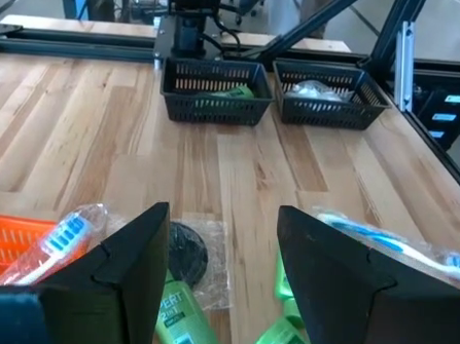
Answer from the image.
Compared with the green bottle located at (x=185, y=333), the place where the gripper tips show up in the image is higher.
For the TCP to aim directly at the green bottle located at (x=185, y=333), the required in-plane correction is 18 mm to the left and 146 mm down.
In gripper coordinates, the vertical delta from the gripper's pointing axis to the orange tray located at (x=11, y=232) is 91 mm down.
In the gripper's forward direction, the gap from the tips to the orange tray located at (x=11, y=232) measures 144 mm.
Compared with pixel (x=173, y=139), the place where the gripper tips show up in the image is lower.
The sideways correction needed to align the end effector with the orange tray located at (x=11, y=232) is 164 mm to the left.
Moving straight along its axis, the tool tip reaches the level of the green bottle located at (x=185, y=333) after 94 mm.
